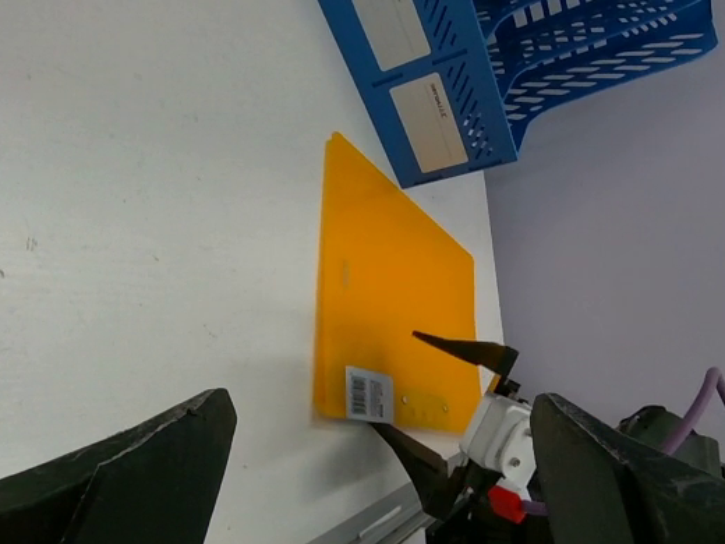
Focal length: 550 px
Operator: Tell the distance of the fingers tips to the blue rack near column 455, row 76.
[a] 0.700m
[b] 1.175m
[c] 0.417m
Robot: c
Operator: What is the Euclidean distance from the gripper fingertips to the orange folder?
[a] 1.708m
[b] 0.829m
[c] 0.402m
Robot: c
